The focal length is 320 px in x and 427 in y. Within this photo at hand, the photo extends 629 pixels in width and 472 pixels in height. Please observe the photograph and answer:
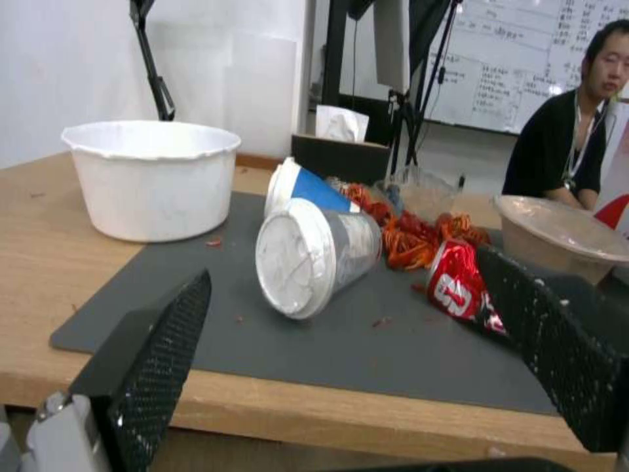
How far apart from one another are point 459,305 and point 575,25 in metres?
2.94

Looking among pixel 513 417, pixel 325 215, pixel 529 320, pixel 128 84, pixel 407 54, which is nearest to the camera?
pixel 529 320

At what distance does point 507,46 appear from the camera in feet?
7.79

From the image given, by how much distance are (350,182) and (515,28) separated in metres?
2.38

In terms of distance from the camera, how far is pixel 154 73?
687mm

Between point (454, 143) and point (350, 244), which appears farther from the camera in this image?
point (454, 143)

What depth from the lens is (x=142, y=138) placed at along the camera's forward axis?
536 mm

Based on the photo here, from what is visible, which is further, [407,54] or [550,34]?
[550,34]

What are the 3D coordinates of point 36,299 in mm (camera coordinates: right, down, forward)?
(-267, 43, 303)

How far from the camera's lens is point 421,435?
0.759 feet

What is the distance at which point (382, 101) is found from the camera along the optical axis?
261.0 centimetres

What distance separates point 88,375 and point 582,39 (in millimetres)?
3280

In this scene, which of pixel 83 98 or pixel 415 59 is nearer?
pixel 83 98

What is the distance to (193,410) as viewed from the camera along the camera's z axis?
231 mm

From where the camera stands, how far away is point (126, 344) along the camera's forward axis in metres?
0.08

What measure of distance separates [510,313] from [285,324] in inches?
9.28

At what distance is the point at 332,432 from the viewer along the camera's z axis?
0.23 metres

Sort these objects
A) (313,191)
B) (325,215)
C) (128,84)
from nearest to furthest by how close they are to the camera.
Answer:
1. (325,215)
2. (313,191)
3. (128,84)

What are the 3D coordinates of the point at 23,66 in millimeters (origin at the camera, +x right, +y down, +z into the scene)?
(-740, -329, 802)

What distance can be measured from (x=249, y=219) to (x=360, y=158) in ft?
1.08

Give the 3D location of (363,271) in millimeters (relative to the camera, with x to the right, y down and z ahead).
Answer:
(59, 29, 382)

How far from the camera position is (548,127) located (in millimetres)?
1659
